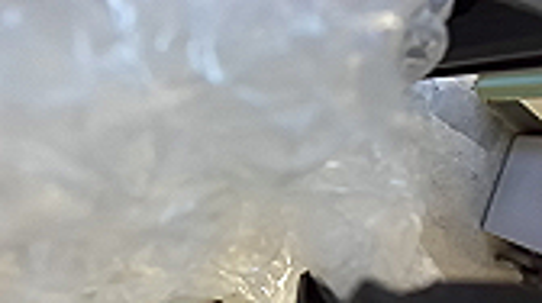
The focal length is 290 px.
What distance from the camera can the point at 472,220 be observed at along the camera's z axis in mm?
1110

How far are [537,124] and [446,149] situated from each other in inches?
16.70

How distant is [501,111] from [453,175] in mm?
323

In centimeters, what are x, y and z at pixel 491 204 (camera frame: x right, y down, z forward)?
(86.4, 20.8, 114.2)

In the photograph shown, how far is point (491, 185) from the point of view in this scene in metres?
1.13

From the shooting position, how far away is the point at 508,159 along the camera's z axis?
1.14 m

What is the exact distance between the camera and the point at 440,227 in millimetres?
1047

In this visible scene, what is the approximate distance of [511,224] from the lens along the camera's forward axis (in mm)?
1090

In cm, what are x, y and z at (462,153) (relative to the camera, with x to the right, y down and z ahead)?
(68.5, 0.5, 104.3)

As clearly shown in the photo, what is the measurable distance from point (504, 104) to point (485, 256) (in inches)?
23.69

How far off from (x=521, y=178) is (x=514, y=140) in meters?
0.15

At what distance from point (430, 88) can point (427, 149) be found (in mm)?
198

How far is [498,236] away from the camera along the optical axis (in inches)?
43.84

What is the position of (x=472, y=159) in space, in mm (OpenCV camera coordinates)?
(736, 29, 1067)

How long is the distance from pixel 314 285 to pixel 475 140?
3.938 feet

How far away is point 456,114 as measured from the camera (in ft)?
3.30

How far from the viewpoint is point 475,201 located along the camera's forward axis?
110.2 cm

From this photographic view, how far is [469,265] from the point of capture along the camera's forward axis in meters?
1.14
